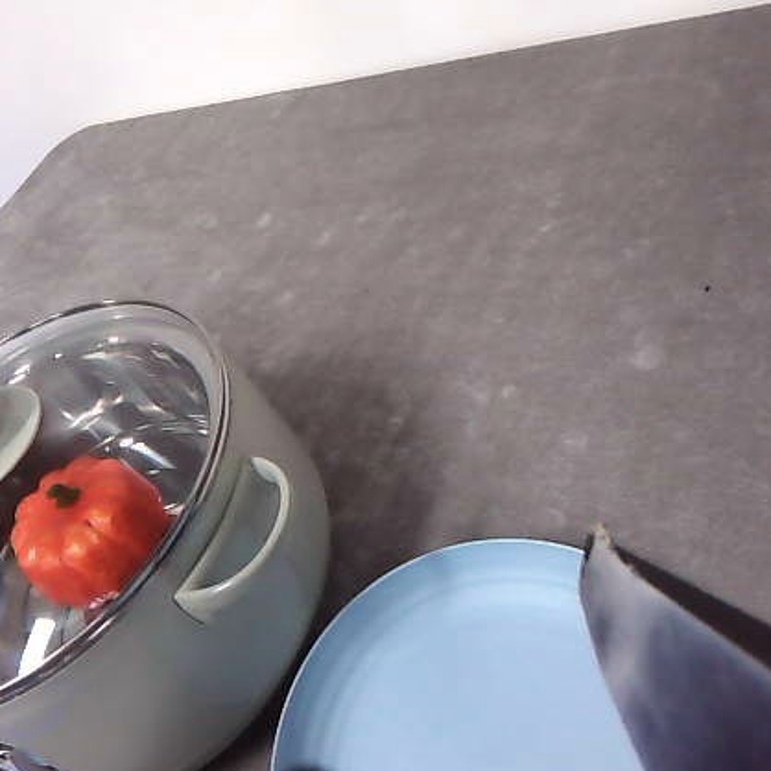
Input: Tell me the sideways offset of the pumpkin at x=89, y=526 relative to the end effector. Use millimeters.
Output: Maybe 103mm left.
Input: How far in the gripper's pointing direction does the pumpkin at x=89, y=526 lie beyond the fingertips, in millimeters?
Output: That'd be 251mm.
